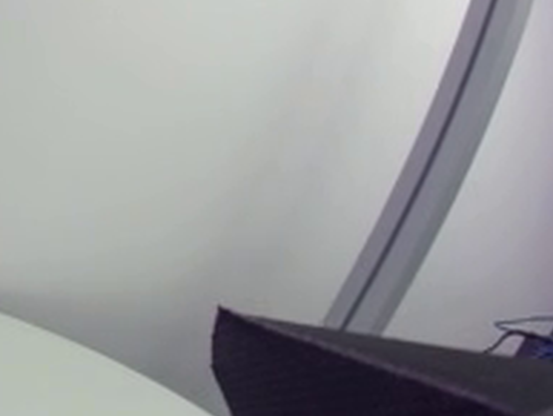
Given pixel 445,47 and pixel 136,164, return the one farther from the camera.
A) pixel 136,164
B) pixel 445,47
B
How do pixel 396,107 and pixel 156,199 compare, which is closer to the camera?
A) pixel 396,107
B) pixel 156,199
B
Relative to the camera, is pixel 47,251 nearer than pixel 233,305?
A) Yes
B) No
A
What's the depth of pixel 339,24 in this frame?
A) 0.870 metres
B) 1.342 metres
A
